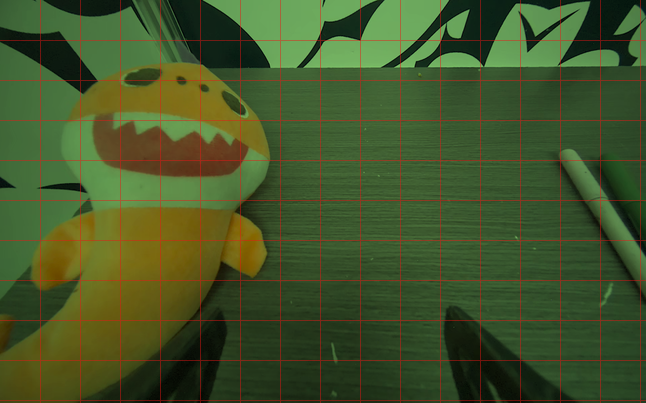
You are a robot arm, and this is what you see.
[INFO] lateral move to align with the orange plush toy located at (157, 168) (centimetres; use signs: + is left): 9.9
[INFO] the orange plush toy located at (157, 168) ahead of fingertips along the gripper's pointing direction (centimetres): 6.2
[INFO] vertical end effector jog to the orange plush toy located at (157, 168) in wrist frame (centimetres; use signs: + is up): 4.1
